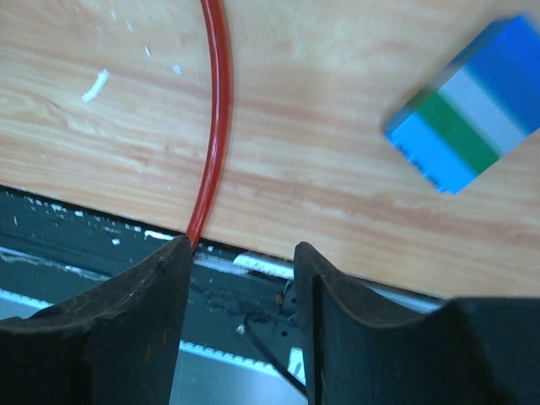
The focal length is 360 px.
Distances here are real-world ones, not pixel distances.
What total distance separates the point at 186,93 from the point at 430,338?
277 millimetres

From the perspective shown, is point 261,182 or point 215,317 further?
point 215,317

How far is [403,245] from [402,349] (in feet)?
0.930

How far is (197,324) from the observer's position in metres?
0.361

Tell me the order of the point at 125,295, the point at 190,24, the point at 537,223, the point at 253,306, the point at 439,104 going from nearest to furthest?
the point at 125,295, the point at 439,104, the point at 190,24, the point at 537,223, the point at 253,306

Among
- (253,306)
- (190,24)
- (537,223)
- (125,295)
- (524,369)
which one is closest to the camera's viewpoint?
(524,369)

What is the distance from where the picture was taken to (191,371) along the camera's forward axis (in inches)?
15.29

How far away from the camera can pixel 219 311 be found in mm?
353

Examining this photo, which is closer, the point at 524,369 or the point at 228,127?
the point at 524,369

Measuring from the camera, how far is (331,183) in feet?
0.969

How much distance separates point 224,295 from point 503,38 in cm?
29.2

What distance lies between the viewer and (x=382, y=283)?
324 millimetres

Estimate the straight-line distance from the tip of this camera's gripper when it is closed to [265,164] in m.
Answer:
0.154

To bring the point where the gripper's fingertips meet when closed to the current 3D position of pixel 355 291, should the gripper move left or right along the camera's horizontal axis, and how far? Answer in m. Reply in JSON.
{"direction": "right", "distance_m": 0.033}

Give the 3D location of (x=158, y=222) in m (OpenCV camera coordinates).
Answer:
(-0.102, 0.018, 0.326)

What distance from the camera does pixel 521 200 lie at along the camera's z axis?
284 mm

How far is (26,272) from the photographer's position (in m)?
0.362

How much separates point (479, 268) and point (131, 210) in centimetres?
30.6

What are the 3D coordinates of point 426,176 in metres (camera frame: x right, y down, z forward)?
(0.109, -0.018, 0.257)

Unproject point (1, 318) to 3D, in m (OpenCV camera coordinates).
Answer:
(-0.303, 0.131, 0.392)

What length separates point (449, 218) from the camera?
0.295 m

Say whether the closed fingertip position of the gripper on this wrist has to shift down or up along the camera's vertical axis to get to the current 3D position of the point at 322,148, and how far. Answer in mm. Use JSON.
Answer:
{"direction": "up", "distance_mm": 59}

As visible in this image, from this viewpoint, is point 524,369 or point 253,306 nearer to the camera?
point 524,369

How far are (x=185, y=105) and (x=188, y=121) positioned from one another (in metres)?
0.012

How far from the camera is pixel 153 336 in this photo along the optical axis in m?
0.093

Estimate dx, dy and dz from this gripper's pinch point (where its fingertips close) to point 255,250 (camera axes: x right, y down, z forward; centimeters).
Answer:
(-0.2, 2.6, 17.8)

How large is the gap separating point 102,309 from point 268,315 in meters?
0.289
